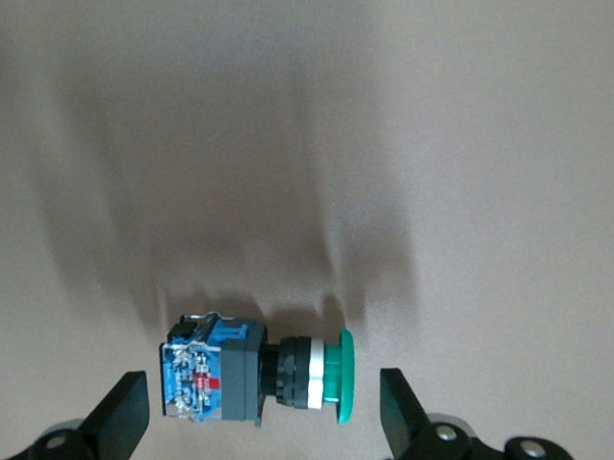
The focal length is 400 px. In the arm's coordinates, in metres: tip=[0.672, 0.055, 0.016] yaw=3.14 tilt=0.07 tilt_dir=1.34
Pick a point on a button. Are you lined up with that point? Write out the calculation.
Button: pixel (235, 380)
Spot straight below the gripper: (264, 376)
Error right in the image: about -0.011 m
Error up in the image: about 0.003 m
Image right, in the arm's axes = (cos(yaw), sin(yaw)) = (cos(3.14), sin(3.14)) = (-1.000, 0.002)
Image up, in the arm's axes = (-sin(yaw), cos(yaw)) = (-0.002, -1.000)
Move = error right * image right + error up * image up = -0.011 * (-1.000, 0.002) + 0.003 * (-0.002, -1.000) = (0.011, -0.003) m
Target = tip + move = (0.672, 0.055) + (0.011, -0.003) = (0.683, 0.052) m
Length of the move = sqrt(0.011^2 + (-0.003)^2) = 0.011 m
Lined up (within 0.02 m)? 0.011 < 0.02, so yes
